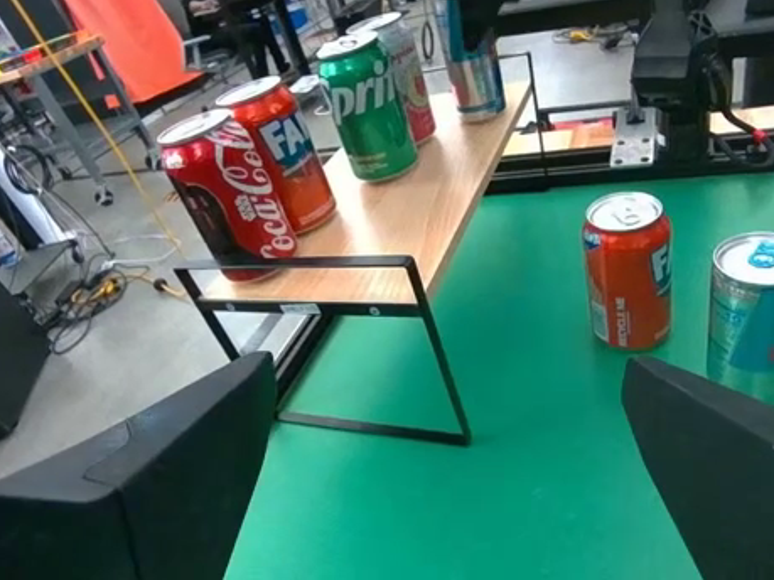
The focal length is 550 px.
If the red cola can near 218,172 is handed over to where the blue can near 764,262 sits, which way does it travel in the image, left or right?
right
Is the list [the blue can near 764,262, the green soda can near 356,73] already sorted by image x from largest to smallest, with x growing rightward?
yes
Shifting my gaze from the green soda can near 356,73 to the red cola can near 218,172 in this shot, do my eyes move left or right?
left
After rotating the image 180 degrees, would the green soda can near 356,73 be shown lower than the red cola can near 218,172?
yes
